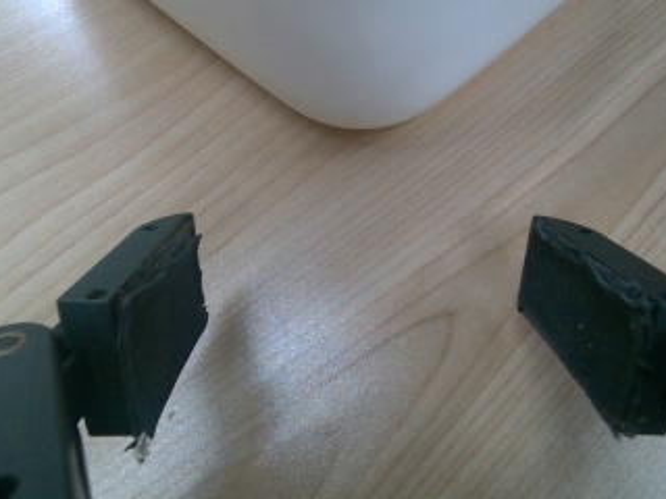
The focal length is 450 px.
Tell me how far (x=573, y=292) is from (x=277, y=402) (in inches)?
2.76

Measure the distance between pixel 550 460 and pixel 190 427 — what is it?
84 millimetres

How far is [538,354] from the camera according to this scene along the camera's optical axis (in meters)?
0.112

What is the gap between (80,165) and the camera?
0.468 feet

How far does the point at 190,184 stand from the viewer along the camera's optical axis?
5.43 inches

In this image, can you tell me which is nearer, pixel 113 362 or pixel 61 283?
pixel 113 362

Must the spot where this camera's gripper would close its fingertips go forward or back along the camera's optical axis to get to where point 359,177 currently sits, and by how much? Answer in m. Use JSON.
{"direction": "forward", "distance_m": 0.025}

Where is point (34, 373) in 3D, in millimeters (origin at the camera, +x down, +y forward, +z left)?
(17, 61, 41)

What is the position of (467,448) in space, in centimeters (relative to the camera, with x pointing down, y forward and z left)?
(4.6, 10.4, -3.1)

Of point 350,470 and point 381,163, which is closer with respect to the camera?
point 350,470

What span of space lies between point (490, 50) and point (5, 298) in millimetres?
155

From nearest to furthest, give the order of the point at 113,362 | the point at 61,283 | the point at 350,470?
the point at 113,362 < the point at 350,470 < the point at 61,283

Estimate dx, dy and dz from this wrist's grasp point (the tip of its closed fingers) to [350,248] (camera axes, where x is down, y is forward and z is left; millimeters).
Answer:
(-2, 15, 5)

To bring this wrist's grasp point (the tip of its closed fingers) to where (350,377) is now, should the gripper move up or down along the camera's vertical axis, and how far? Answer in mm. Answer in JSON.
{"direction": "down", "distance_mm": 30}

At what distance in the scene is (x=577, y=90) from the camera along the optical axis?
0.482 ft

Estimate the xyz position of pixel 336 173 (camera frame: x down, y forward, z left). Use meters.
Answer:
(-0.023, 0.137, -0.001)

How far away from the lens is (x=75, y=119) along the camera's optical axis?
0.496ft

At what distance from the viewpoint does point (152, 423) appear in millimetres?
80

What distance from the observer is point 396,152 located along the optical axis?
14.0 centimetres

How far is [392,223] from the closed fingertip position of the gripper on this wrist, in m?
0.021

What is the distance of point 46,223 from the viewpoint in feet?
0.440

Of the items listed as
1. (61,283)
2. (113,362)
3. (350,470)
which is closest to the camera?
(113,362)

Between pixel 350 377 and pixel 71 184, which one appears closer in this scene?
pixel 350 377

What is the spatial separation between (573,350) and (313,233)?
7.2 centimetres

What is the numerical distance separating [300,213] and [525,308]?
0.217ft

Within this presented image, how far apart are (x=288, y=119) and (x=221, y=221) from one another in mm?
41

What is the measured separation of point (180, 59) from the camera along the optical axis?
0.529 feet
